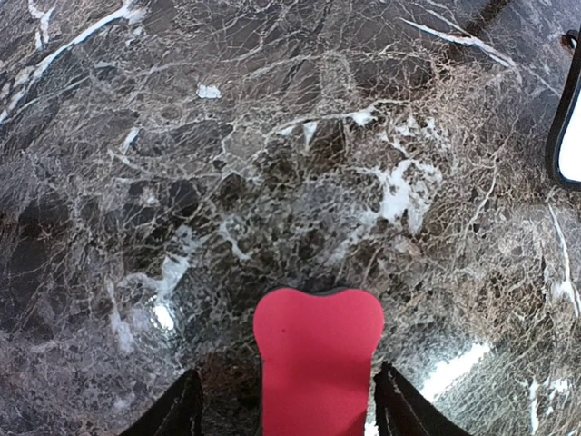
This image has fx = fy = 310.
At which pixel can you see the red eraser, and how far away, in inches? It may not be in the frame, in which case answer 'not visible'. (318,353), 3.3 inches
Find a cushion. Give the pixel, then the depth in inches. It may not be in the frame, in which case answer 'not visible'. not visible
